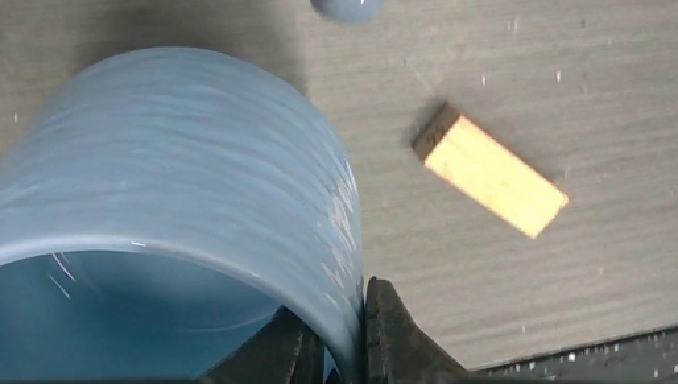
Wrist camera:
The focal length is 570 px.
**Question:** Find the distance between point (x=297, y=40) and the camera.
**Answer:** 20.8 centimetres

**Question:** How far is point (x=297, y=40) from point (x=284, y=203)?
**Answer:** 11.3 centimetres

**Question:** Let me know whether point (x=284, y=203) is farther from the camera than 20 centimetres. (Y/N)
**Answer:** N

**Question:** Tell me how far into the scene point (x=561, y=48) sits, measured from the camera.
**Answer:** 23.5 centimetres

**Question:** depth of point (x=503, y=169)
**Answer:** 24.0 centimetres

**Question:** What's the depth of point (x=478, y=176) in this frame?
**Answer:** 23.8 centimetres

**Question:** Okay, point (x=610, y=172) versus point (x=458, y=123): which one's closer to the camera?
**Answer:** point (x=458, y=123)

